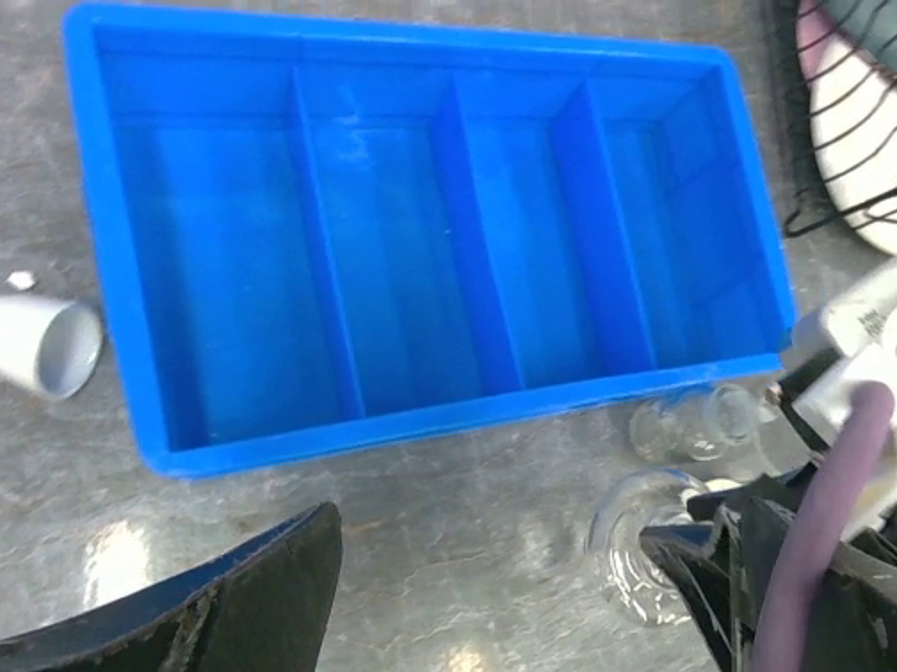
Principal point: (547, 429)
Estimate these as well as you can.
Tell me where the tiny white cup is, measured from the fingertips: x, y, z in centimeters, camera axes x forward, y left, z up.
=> (16.6, 22.9, 5.9)
